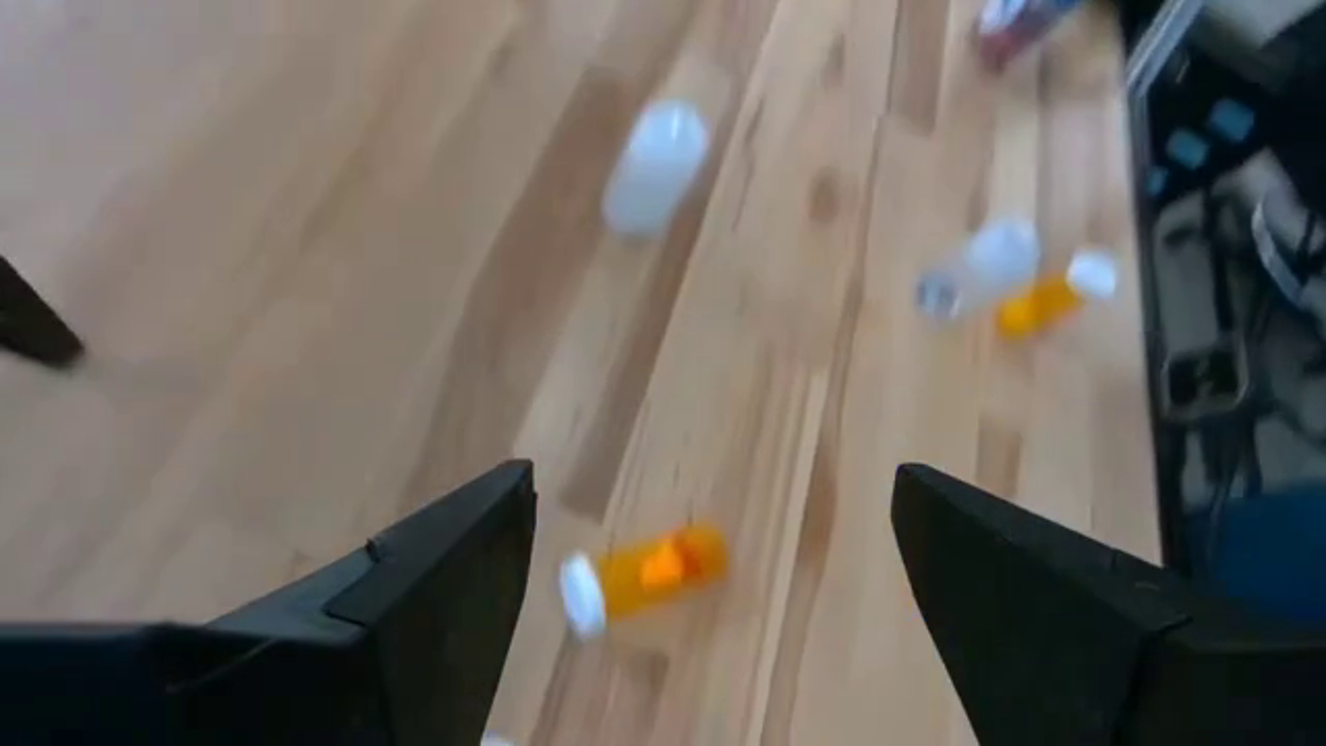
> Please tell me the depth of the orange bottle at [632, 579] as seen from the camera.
263 millimeters
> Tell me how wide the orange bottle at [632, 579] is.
25 millimeters
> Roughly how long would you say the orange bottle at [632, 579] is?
70 millimeters
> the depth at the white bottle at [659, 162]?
287 millimeters
